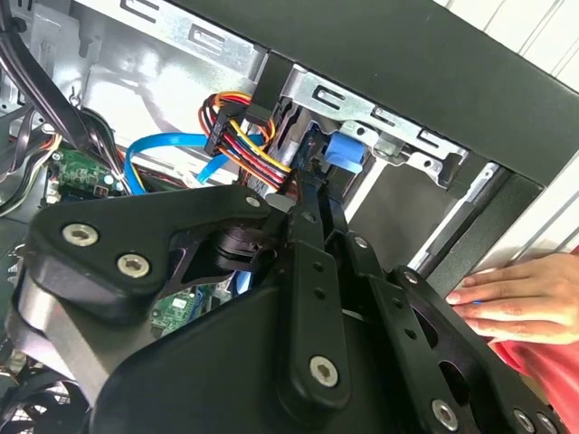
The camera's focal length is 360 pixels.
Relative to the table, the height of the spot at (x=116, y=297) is 10.1 inches.
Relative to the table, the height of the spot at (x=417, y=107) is 6.9 inches.
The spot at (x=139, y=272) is 9.8 inches above the table.
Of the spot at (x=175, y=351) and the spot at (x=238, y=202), the spot at (x=238, y=202) is lower.
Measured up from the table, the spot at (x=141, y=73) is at 0.0 inches.
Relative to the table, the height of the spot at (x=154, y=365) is 10.5 inches.
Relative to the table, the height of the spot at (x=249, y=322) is 9.9 inches.
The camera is 12.0 inches above the table.
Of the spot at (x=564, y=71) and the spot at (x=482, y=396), the spot at (x=564, y=71) is lower.
